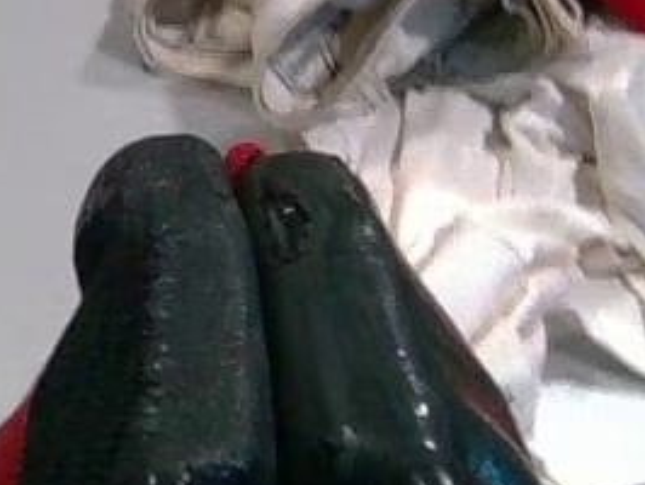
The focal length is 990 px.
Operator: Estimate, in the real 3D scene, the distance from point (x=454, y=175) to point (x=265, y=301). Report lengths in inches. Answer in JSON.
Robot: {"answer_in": 14.7}
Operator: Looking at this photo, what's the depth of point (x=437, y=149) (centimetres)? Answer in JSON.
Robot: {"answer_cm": 45.1}
